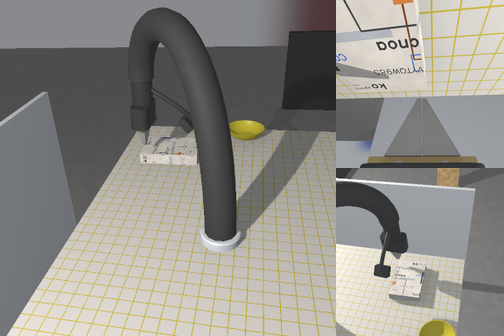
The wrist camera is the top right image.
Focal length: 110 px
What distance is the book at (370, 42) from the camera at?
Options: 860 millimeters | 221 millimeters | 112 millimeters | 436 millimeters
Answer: 112 millimeters
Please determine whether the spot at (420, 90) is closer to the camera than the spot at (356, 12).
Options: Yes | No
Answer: No
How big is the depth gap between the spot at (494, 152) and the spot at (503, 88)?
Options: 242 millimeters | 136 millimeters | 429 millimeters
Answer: 242 millimeters
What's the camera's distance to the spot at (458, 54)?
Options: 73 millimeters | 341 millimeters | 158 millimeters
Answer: 158 millimeters
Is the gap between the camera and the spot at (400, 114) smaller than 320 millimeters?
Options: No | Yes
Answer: No
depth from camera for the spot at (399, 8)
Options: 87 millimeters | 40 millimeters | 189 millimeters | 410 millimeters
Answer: 87 millimeters
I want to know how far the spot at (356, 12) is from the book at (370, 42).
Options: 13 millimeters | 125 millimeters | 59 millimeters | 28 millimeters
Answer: 28 millimeters
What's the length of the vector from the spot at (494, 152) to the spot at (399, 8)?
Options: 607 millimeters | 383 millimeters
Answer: 607 millimeters
